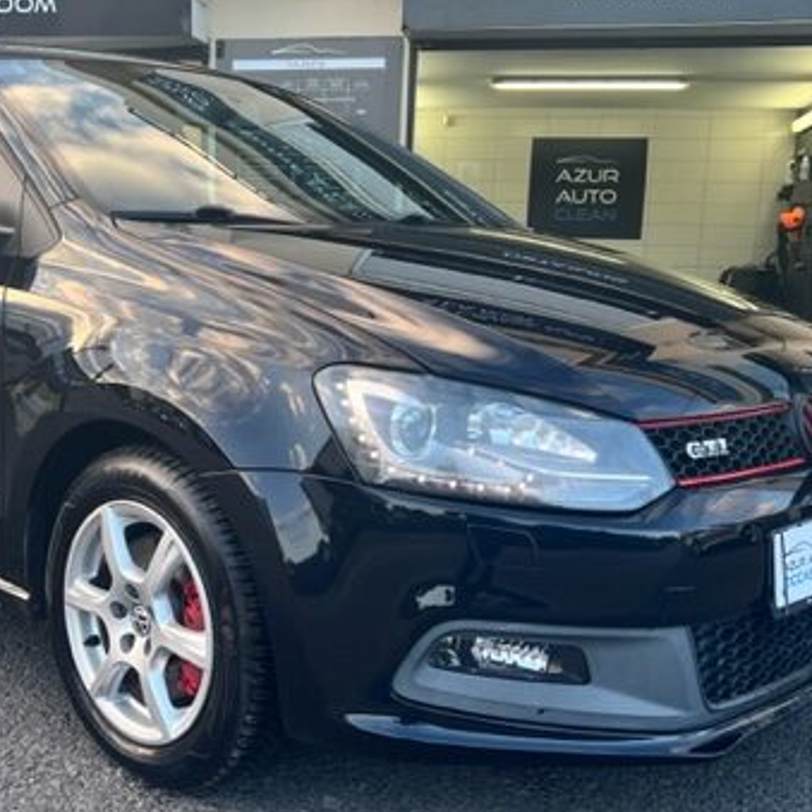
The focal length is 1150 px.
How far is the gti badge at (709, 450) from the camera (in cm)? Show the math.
Opposite edges: (685, 451), (728, 446)
Physical span ≈ 6.5 cm
Span in the image = √((728 - 685)² + (451 - 446)²) = 43 px
Distance from the camera = focal length · physical span / span in the image = 1150 · 6.5 / 43 = 173.8 cm
